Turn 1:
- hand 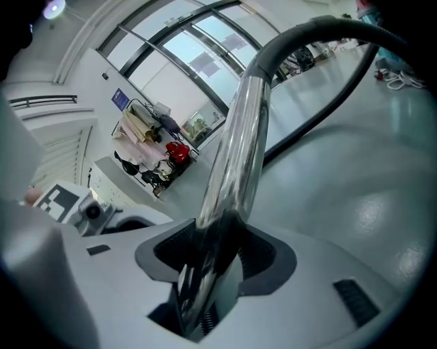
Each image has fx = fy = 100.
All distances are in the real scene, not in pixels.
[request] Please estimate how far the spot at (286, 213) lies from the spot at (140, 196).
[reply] 2.53 m
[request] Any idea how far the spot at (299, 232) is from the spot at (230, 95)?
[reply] 2.36 m
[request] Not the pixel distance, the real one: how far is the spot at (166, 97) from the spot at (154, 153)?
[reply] 1.23 m
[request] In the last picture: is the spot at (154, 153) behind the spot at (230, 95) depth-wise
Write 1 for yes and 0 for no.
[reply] 0
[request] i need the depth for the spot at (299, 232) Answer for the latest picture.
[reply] 0.16 m
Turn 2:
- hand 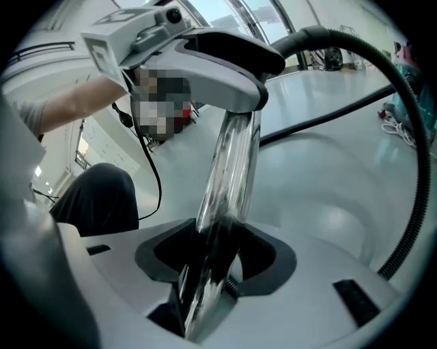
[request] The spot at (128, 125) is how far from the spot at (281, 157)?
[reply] 2.36 m
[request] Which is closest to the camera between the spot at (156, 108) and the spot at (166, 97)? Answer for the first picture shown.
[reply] the spot at (156, 108)
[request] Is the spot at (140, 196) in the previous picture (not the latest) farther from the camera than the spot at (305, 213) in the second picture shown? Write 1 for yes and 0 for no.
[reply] 1
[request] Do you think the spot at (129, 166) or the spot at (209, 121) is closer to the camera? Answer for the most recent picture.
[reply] the spot at (209, 121)
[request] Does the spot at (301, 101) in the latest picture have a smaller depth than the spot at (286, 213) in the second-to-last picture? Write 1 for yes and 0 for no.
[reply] 0
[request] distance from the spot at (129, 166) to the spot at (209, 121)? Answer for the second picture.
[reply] 1.97 m
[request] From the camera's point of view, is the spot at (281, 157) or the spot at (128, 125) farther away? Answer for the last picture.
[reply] the spot at (128, 125)
